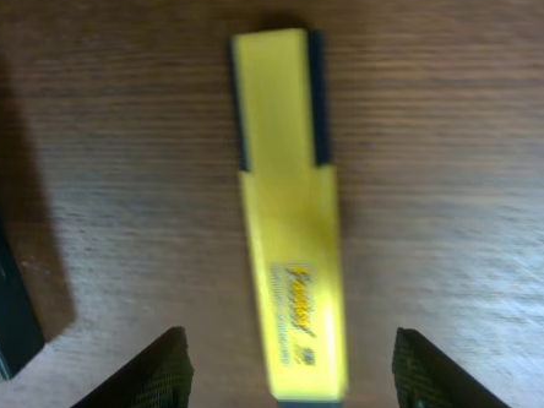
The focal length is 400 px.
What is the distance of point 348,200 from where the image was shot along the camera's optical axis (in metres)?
0.117

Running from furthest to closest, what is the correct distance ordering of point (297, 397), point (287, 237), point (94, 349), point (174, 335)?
point (94, 349) > point (297, 397) > point (287, 237) > point (174, 335)

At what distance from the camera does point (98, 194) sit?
131 mm

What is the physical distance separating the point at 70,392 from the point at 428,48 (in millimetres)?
178

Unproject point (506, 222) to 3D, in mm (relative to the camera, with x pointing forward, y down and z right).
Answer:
(111, 5, 68)

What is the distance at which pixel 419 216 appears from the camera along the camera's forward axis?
115 mm

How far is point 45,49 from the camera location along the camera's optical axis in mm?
118

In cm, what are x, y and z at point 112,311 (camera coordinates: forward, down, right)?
(14.5, 3.8, -5.7)

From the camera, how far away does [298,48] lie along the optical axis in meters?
0.091

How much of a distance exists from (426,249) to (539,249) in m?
0.032

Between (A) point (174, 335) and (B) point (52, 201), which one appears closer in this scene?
(A) point (174, 335)

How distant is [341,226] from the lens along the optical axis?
0.120 meters

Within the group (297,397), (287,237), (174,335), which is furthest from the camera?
(297,397)

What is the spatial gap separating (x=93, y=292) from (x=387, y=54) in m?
0.124

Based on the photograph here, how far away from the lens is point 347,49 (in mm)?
104

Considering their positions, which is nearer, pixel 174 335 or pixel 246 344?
pixel 174 335

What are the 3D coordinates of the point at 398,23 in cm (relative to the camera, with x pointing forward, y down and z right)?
(10.0, -4.6, 3.3)

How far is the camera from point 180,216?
0.128 meters

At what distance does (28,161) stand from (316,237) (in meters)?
0.096

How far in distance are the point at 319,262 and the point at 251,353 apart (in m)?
0.052

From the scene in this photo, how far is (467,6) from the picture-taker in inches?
3.77

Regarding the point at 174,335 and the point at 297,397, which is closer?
the point at 174,335
